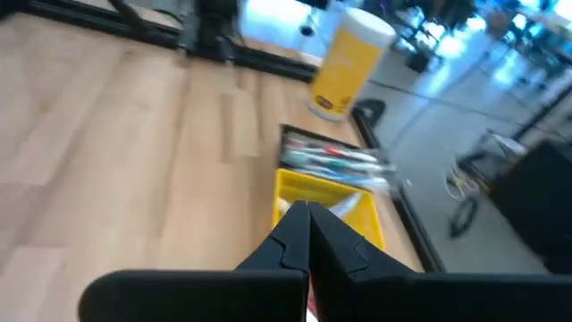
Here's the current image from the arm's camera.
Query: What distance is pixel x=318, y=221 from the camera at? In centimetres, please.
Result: 8.6
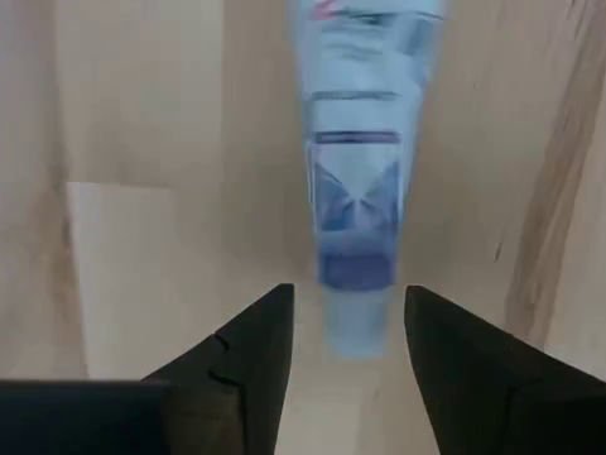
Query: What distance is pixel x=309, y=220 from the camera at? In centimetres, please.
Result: 11.4
